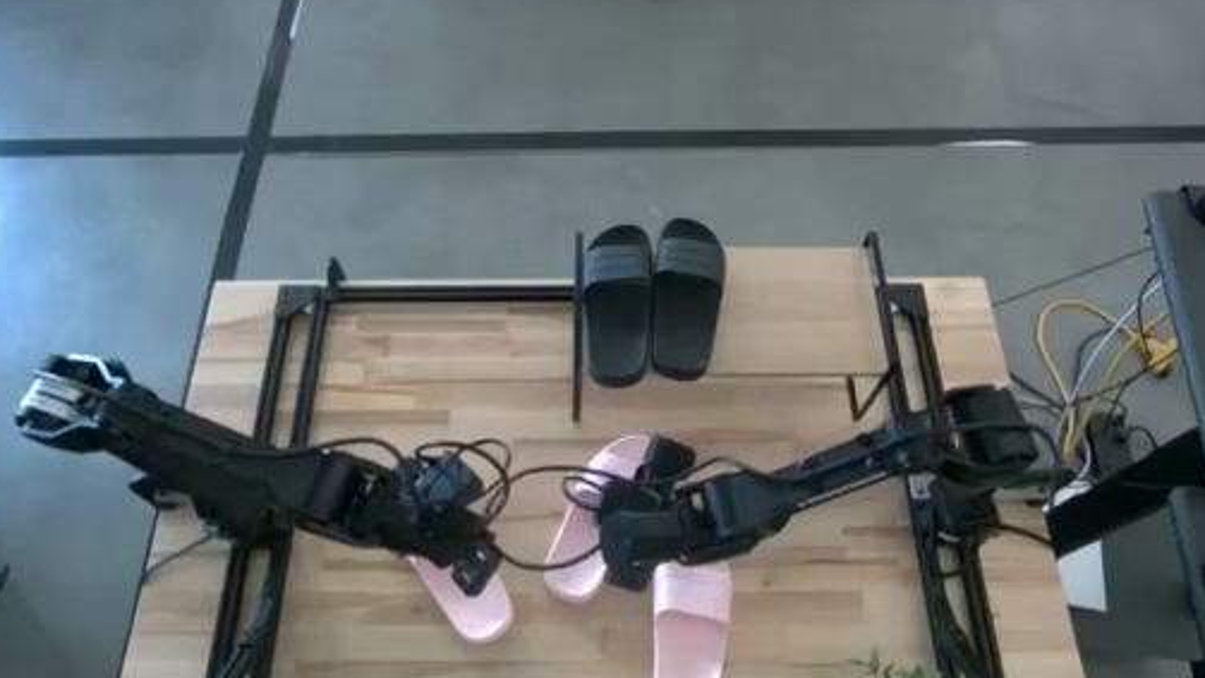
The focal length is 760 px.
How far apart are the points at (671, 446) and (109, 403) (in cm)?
57.9
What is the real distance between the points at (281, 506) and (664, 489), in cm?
43.5
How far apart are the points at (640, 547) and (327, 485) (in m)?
0.310
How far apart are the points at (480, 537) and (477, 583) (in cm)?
4.8
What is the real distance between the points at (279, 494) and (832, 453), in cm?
51.2
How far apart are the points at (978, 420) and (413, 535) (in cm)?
52.5
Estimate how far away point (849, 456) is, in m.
0.702
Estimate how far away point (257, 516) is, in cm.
92.3
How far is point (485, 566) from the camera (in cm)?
79.8
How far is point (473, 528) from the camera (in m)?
0.853
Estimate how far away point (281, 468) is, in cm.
70.5
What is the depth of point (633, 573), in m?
0.901
